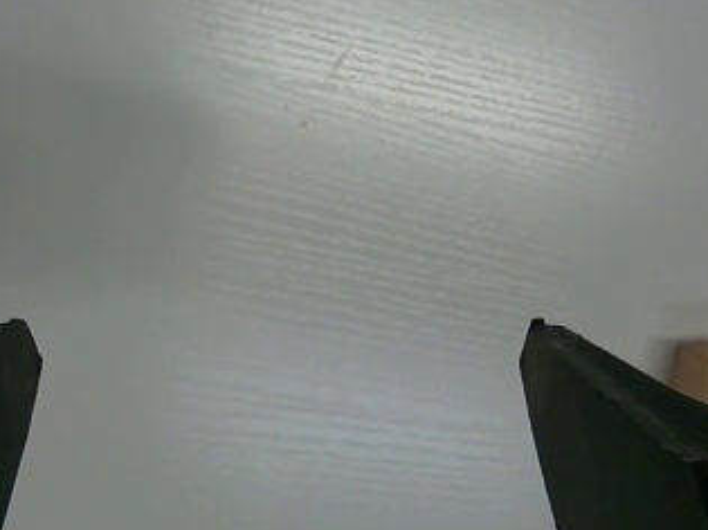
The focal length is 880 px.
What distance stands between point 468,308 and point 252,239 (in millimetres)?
84

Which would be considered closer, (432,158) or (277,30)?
(277,30)

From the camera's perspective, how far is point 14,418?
137 millimetres

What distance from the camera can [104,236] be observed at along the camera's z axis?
268 mm

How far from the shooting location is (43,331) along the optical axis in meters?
0.272

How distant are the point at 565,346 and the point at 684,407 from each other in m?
0.027

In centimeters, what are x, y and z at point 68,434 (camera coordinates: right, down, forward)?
(-9.3, 5.5, 28.6)

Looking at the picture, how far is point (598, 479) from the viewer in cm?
11.1

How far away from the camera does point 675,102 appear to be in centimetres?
31.6

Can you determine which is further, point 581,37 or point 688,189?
point 688,189

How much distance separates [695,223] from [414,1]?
14.2 cm

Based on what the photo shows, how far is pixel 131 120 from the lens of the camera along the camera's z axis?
259 millimetres

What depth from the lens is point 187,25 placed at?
255 millimetres

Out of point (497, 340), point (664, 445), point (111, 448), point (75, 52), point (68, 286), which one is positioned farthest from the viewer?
point (497, 340)

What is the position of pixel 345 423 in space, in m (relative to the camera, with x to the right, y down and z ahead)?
(-0.004, 0.056, 0.317)

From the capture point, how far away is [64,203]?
0.261m

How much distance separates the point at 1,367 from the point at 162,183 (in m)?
0.144

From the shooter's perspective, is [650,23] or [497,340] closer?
[650,23]

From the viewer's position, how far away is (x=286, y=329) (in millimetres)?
297

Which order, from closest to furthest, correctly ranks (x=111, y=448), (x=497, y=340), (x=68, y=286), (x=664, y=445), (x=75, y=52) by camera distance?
1. (x=664, y=445)
2. (x=75, y=52)
3. (x=68, y=286)
4. (x=111, y=448)
5. (x=497, y=340)

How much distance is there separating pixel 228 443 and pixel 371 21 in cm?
15.0

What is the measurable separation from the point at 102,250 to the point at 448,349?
127 mm

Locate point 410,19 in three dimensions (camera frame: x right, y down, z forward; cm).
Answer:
(1.7, -7.8, 27.5)
